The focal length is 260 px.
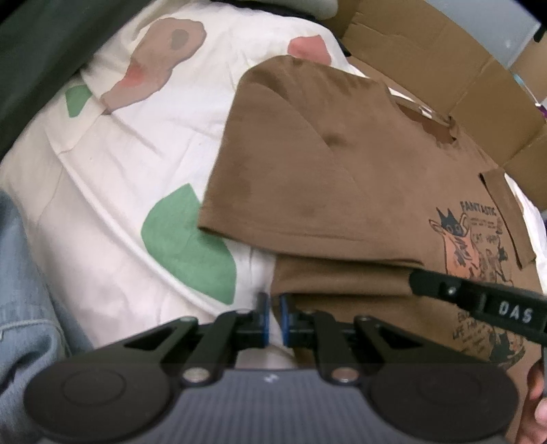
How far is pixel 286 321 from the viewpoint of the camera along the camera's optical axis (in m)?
0.10

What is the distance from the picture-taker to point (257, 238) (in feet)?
0.46

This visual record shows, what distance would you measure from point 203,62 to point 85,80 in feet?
0.43

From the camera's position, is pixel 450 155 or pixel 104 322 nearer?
pixel 104 322

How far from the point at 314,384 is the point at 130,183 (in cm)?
16.0

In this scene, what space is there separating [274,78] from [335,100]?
7.9cm

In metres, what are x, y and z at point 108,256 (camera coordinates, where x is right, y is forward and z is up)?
(-0.102, 0.132, -0.014)

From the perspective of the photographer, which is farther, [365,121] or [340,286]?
[365,121]

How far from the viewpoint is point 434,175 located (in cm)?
26.5

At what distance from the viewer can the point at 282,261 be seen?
0.14 metres

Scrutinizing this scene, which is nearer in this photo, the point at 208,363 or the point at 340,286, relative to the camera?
the point at 208,363

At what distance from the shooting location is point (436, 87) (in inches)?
15.49

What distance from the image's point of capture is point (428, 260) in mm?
203

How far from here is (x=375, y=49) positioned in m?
0.40

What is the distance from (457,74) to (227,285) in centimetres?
58.8

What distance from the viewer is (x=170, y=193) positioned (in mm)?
154

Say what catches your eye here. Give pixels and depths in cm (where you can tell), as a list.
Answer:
- brown t-shirt (342,170)
- white quilt (113,204): 14.2 cm
- brown cardboard box (427,51): 34.4 cm

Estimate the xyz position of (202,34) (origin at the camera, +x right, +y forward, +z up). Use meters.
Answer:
(-0.077, 0.201, 0.215)
